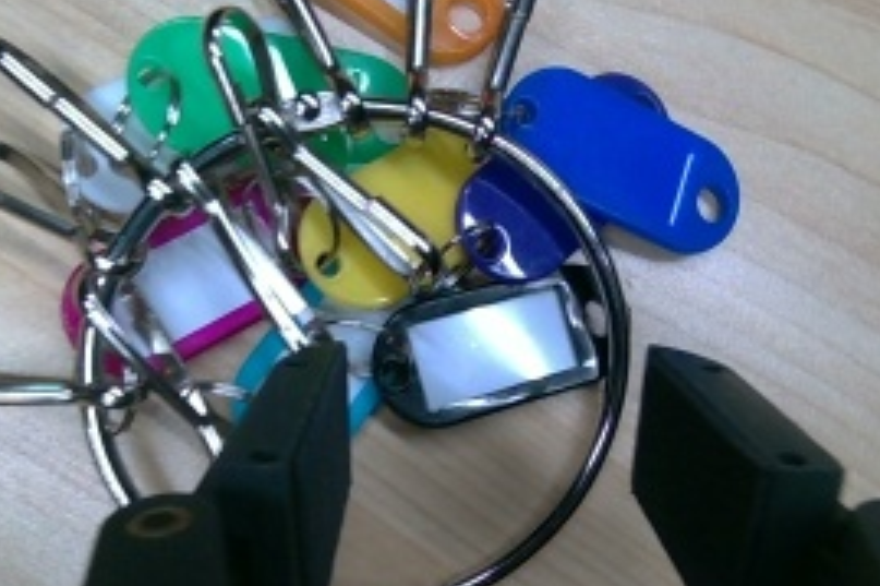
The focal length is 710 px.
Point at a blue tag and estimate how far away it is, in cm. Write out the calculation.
Pixel: (649, 171)
Endpoints: (510, 92), (731, 227)
Size in the image = √((731 − 510)² + (227 − 92)²) = 259 px
Real size ≈ 4.7 cm
Distance = focal length × real size / size in the image = 710 × 4.7 / 259 = 12.9 cm
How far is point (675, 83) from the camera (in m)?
0.132
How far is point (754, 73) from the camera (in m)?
0.135
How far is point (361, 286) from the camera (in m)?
0.116
